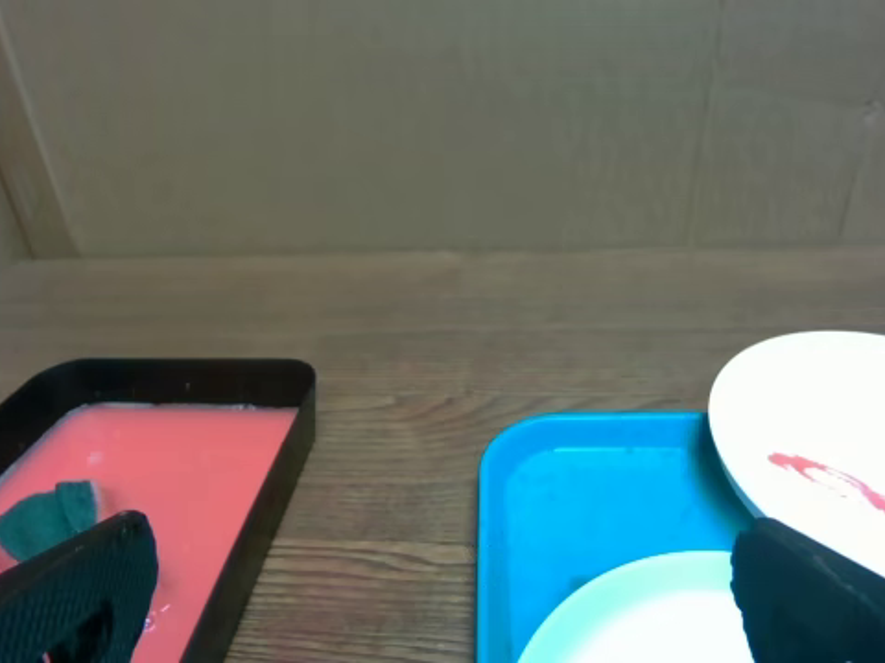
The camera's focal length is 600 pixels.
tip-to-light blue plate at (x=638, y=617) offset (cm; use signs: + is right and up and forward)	[8, -14, 10]
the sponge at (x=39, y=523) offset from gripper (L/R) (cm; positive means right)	-20
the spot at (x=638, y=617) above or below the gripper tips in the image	below
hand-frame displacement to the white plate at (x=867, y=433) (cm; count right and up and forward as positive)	[23, -12, 20]
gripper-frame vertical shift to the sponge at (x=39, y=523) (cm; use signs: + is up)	-14
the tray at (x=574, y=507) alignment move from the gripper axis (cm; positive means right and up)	[7, -15]
